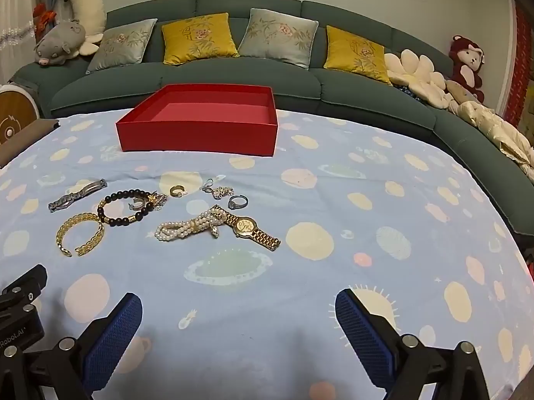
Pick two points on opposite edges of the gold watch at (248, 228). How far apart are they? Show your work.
Physical span ≈ 5.7 cm
Endpoints: (226, 219), (280, 242)
Span in pixels = √((280 − 226)² + (242 − 219)²) = 59 px
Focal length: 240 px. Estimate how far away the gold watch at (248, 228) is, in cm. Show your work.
Depth = focal length × physical span ÷ span in pixels = 240 × 5.7 ÷ 59 = 23.2 cm
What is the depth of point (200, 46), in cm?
102.2
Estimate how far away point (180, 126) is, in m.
0.302
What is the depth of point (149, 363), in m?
0.136
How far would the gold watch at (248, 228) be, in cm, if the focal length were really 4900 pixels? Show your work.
Depth = focal length × physical span ÷ span in pixels = 4900 × 5.7 ÷ 59 = 473.4 cm
